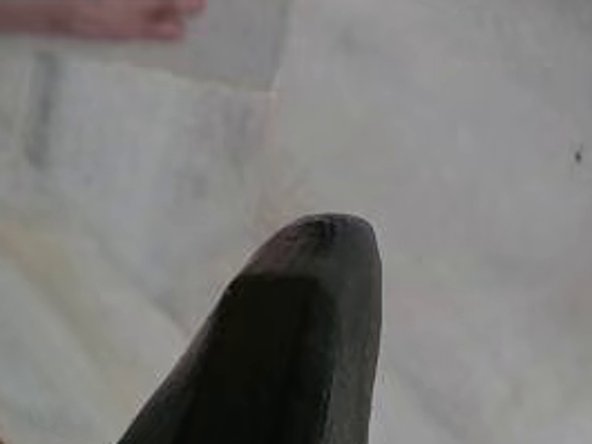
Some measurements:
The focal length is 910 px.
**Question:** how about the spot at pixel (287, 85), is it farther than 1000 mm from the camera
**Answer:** no

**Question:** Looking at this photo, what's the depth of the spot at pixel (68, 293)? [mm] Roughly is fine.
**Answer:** 777 mm

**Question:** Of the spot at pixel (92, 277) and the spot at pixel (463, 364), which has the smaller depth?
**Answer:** the spot at pixel (463, 364)

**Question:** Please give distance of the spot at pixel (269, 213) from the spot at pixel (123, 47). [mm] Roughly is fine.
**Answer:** 179 mm

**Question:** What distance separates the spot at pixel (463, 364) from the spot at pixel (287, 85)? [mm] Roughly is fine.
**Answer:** 246 mm

